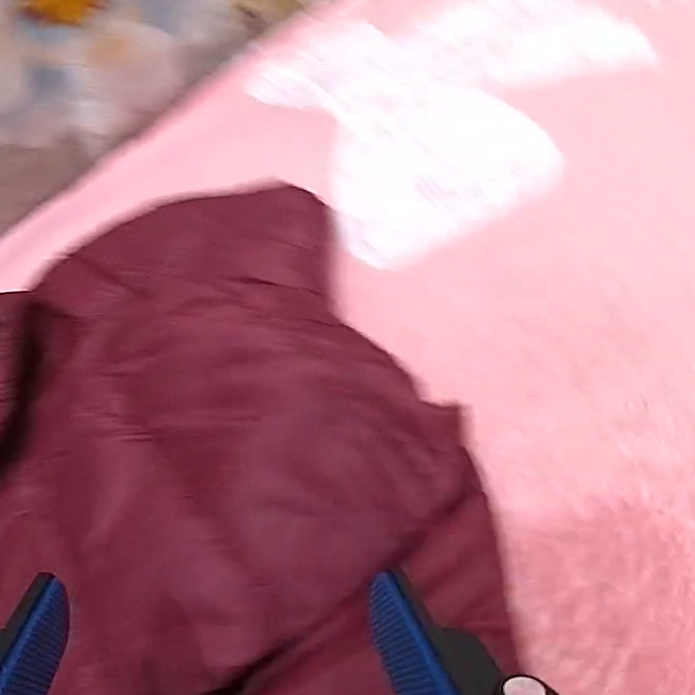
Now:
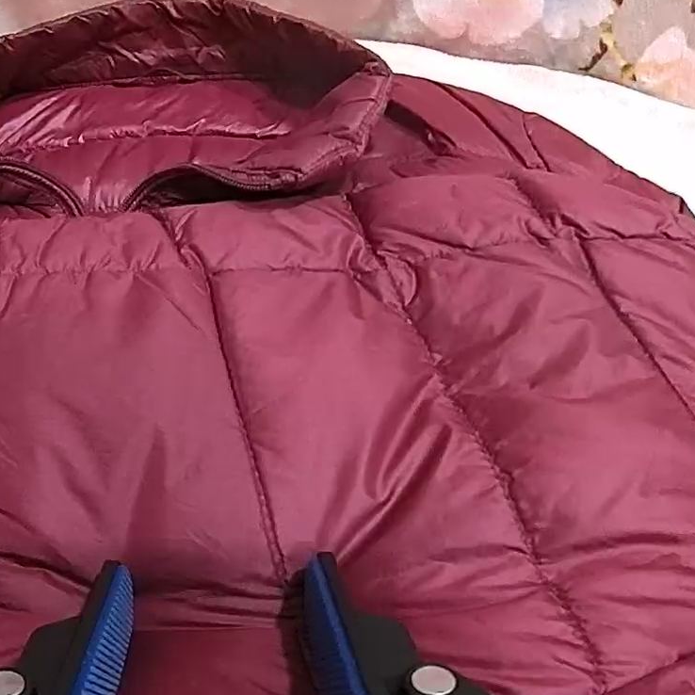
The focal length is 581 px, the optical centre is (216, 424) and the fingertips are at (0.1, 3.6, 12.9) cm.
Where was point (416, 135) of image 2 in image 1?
[66, 321]
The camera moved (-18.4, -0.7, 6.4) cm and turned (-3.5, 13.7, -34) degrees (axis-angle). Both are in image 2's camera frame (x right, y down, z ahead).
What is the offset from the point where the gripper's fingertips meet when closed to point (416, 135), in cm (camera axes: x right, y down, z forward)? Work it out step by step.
Match in image 1: (66, 321)
Lens distortion: too large to triangulate
Estimated depth: about 21.5 cm
Right of the camera: about 8.6 cm
Down from the camera: about -12.4 cm
Offset = (right, down, depth) - fingertips = (8.6, -12.4, 21.5) - (0.1, 3.6, 12.9) = (8.5, -16.0, 8.6) cm
Between the fingers? no
